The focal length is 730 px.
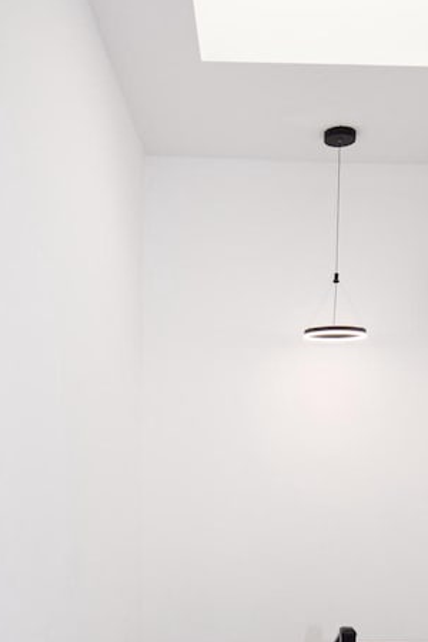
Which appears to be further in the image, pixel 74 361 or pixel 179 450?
pixel 179 450

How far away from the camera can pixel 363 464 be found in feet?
14.2

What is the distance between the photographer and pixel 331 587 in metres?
4.24

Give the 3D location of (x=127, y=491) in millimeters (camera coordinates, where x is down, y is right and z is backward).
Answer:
(914, -460, -3841)

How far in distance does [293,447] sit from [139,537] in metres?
1.06

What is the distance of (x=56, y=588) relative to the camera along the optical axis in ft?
7.75

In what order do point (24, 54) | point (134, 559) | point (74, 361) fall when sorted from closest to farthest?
point (24, 54) < point (74, 361) < point (134, 559)

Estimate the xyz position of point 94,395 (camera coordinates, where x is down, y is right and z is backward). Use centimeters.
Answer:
(32, -49, -305)

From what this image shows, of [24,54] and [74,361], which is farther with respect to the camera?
[74,361]

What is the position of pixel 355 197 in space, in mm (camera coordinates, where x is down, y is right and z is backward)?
(-712, 856, -4506)

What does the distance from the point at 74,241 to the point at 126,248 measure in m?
1.15

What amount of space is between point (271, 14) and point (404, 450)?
2456mm

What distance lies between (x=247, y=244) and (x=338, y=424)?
3.96ft

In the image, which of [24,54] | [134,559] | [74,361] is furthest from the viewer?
[134,559]

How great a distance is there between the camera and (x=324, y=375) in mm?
4401

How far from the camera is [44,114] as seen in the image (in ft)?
7.75

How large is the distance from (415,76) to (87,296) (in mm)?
1719

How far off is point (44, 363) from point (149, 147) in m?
2.42

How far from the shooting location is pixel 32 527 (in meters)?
2.12

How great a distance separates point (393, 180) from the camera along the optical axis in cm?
450

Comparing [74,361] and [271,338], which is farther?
[271,338]

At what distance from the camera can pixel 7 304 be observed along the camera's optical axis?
1.97 m

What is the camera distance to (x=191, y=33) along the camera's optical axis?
3097 mm
